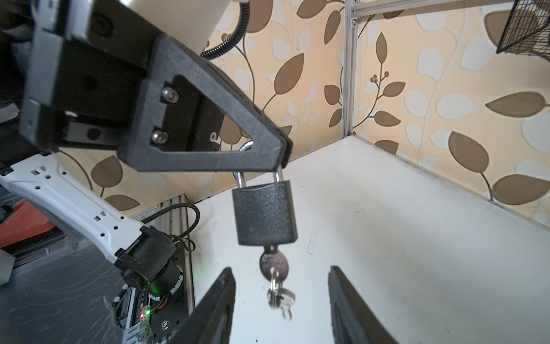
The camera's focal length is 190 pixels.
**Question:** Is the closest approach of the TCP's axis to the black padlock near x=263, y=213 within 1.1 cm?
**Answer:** no

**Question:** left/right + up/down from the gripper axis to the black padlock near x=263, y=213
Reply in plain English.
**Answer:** To line the gripper up with the black padlock near x=263, y=213 in its own frame, it should move 0.8 cm to the left and 2.7 cm up.

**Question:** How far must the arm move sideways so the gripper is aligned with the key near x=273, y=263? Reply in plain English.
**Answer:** The side offset from the fingertips to the key near x=273, y=263 works out to 0.3 cm to the left.

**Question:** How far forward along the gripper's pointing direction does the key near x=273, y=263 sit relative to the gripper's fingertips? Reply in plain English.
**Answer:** Only counting the approach direction, the key near x=273, y=263 is forward of the fingertip plane by 0.6 cm.

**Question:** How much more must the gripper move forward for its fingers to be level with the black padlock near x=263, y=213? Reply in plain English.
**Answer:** The remaining forward travel before the fingers are even with the black padlock near x=263, y=213 is 1.3 cm.

